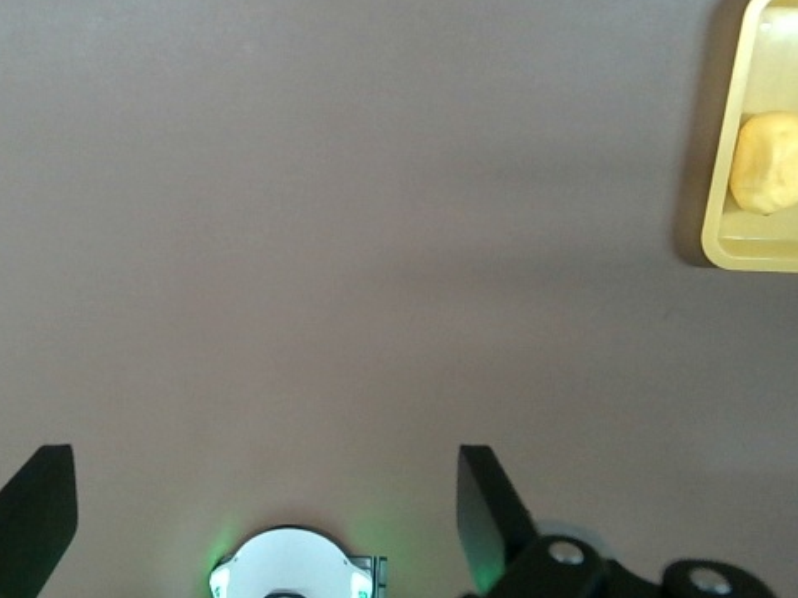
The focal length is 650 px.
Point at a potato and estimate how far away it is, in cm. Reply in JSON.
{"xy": [775, 161], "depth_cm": 56.8}
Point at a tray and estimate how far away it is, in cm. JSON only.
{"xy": [792, 242], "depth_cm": 62.7}
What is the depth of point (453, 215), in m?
0.632
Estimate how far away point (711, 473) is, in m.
0.688
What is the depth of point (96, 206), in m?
0.647
